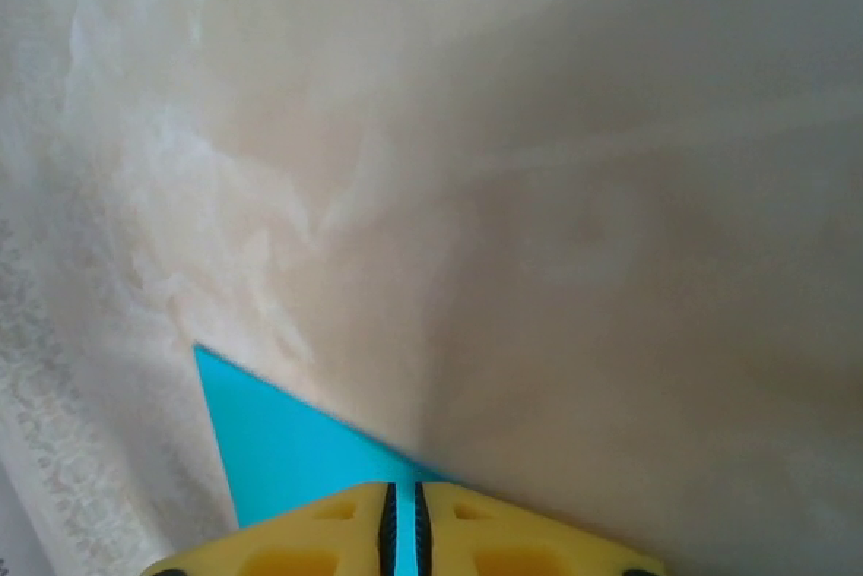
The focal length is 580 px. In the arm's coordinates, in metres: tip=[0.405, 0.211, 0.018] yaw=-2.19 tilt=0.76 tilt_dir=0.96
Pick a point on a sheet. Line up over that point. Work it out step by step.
Sheet: at (286, 446)
Spot straight below the gripper: (428, 490)
Offset right in the picture ≈ -0.041 m
Offset up in the picture ≈ -0.015 m (as if seen from straight overhead; perspective puts the point's pixel above the landing spot)
Picture right, in the arm's axes = (cos(yaw), sin(yaw)) = (cos(-2.19), sin(-2.19)) = (-0.580, -0.814)
Picture up, in the arm's axes = (-sin(yaw), cos(yaw)) = (0.814, -0.580)
Move = offset right × picture right + offset up × picture up = -0.041 × (-0.580, -0.814) + (-0.015) × (0.814, -0.580) = (0.012, 0.042) m
Target = tip + move = (0.405, 0.211) + (0.012, 0.042) = (0.417, 0.253) m
Length of the move = √(0.012² + 0.042²) = 0.044 m
Lined up before moving (within 0.02 m)? 0.044 ≥ 0.02, so no
